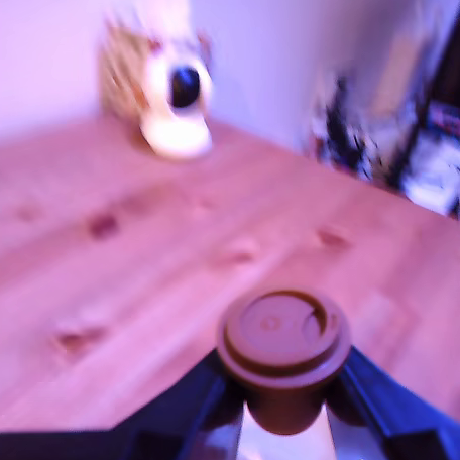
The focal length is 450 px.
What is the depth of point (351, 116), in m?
1.496
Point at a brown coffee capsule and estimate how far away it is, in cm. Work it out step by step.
Position in the image: (283, 338)
Edge pixels: (249, 407), (308, 292)
Size in pixels = √((308 − 249)² + (407 − 292)²) = 129 px
True size ≈ 2.8 cm
Distance = focal length × true size / size in pixels = 450 × 2.8 / 129 = 9.8 cm
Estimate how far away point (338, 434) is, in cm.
10.3
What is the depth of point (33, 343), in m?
0.325
